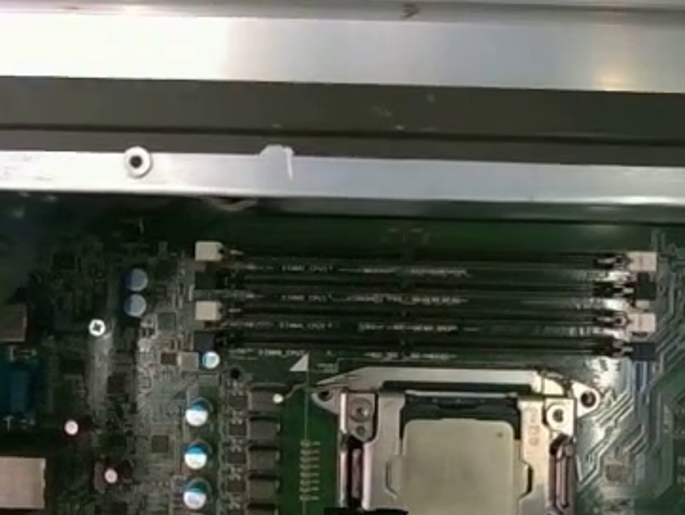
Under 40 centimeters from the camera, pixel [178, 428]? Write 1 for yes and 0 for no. 1
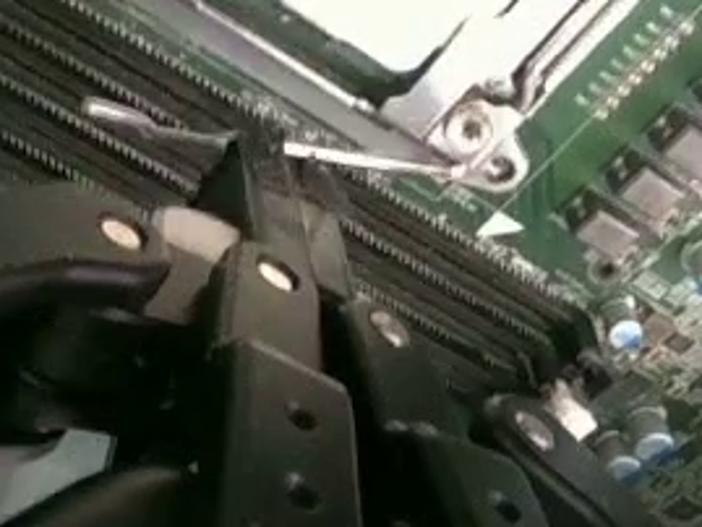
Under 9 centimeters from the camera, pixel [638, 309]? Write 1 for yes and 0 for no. 0
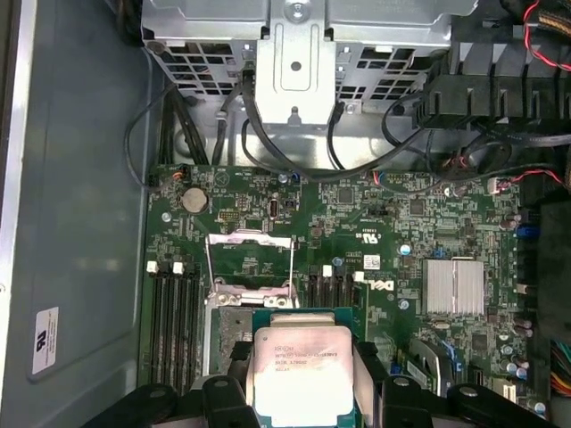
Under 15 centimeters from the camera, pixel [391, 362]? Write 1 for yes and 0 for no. 0
